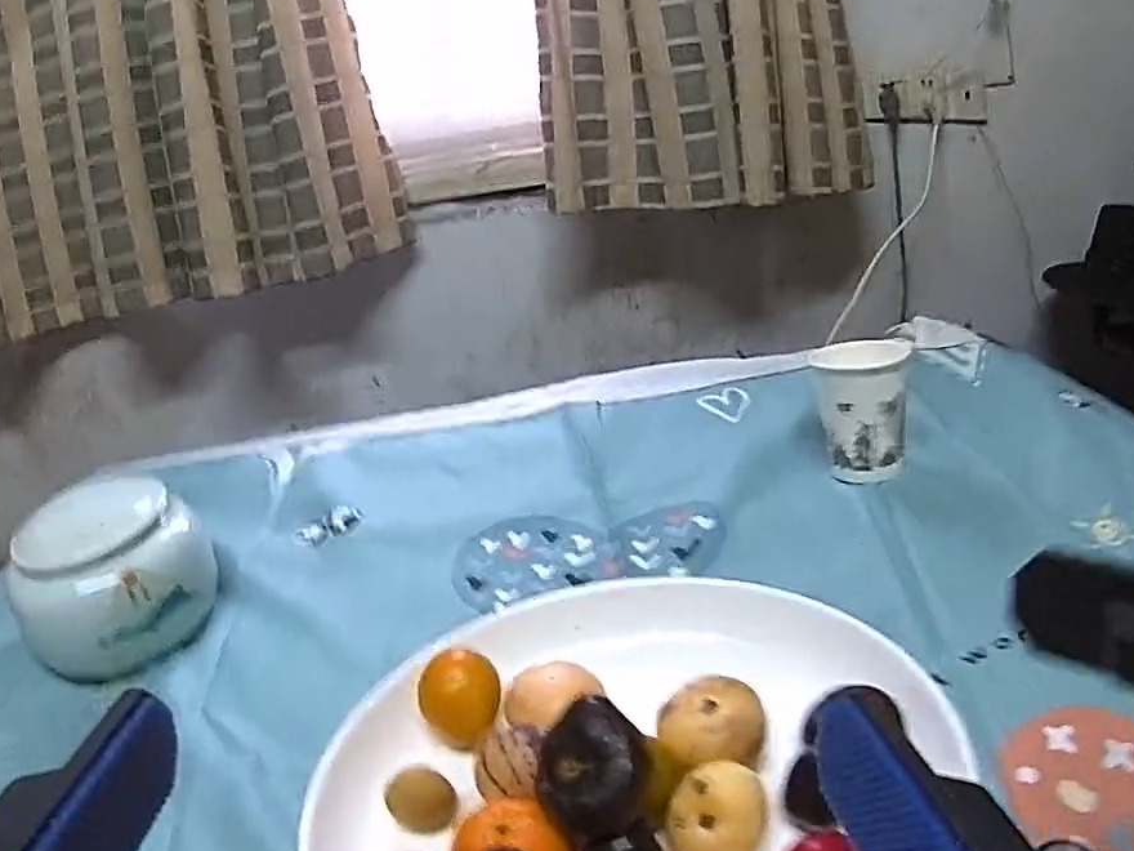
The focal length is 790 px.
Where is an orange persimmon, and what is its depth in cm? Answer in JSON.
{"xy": [458, 695], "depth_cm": 32.6}
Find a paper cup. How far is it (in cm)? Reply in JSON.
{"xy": [861, 409], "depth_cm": 46.9}
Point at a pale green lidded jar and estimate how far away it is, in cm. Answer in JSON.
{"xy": [110, 579], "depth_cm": 40.0}
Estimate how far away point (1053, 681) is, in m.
0.29
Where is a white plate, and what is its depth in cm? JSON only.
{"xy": [751, 611], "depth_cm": 35.5}
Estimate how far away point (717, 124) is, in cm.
88.4
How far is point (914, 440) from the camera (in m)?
0.52
